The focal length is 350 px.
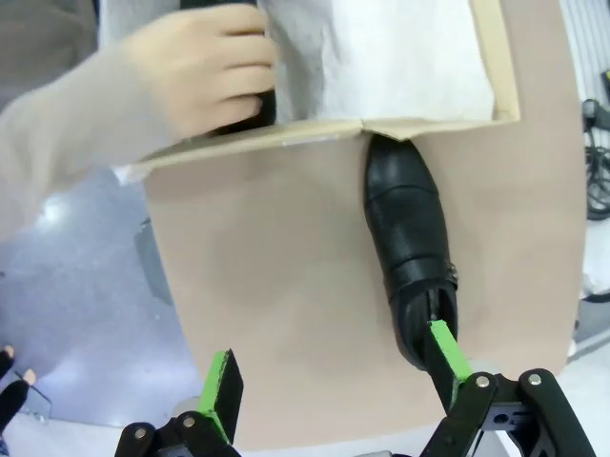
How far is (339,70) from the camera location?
9.61 inches

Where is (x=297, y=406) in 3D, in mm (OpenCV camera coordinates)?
(-12, 252, 465)

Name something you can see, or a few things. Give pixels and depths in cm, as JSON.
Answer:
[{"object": "loose shoe", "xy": [410, 229], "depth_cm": 34.1}, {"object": "box wall", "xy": [381, 129], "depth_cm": 25.7}]

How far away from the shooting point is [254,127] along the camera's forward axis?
276 millimetres

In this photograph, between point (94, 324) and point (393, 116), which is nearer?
point (393, 116)

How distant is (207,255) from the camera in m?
0.41

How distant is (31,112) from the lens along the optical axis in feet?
0.53

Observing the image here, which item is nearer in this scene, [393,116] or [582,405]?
[393,116]

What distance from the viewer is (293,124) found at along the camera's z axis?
275 mm

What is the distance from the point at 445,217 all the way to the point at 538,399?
34.7cm

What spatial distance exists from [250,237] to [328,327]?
15.3 cm

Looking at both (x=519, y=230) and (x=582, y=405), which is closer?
(x=519, y=230)

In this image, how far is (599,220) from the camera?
49.4 centimetres

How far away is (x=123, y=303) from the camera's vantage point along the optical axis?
1.45 meters

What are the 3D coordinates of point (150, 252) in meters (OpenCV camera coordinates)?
(-0.439, 0.052, 0.907)

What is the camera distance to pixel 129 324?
4.841 ft

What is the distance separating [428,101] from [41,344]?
2.19 meters

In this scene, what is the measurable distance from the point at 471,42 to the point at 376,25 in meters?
0.15
